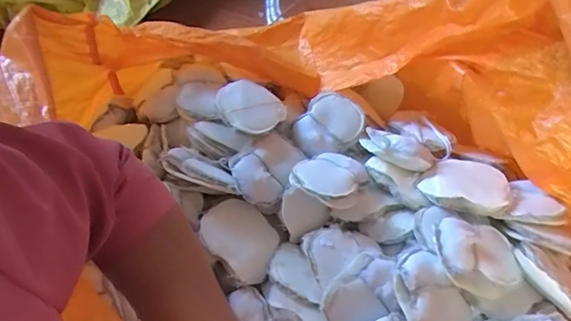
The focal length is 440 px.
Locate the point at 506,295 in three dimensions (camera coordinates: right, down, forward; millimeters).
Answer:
(413, 253, 838)

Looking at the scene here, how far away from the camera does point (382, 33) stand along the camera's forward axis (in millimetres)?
1025

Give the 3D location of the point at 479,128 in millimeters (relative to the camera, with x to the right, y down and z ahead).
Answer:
(459, -76, 1055)

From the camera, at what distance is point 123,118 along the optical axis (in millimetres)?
1082

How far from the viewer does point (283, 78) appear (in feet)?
3.826

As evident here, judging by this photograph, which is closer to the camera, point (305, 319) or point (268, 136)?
point (305, 319)

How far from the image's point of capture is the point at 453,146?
42.33 inches

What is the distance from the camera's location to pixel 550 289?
790 mm

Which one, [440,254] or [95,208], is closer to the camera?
[95,208]

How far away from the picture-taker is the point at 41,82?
72.9 cm

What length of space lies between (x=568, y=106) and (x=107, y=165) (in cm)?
82.1

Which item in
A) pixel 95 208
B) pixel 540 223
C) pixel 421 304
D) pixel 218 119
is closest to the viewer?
pixel 95 208

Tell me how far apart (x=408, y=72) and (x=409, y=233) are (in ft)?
1.222

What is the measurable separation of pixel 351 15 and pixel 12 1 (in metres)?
1.008

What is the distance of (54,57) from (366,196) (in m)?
0.680

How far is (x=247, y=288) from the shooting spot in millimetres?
900

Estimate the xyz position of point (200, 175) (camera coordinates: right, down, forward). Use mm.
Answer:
(-174, 30, 907)

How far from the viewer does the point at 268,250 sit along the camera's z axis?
2.956 feet

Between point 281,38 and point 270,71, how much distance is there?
0.128m

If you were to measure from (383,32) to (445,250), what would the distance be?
1.658ft

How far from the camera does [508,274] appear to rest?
815 mm

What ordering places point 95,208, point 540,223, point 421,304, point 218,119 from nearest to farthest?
1. point 95,208
2. point 421,304
3. point 540,223
4. point 218,119
